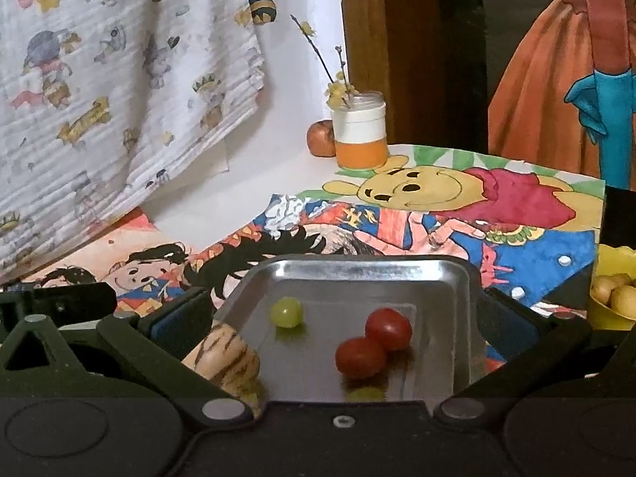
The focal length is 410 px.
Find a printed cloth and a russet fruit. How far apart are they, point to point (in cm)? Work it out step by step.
Printed cloth: at (66, 34), depth ≈ 34.0 cm
Russet fruit: at (320, 139), depth ≈ 66.4 cm
Offset across the image ≈ 27.1 cm
Depth offset = 66.4 - 34.0 = 32.4 cm
Total distance = √(offset across the image² + depth offset²) = √(27.1² + 32.4²) = 42.2 cm
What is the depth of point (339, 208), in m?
0.45
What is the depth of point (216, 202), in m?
0.55
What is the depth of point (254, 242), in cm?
44.4
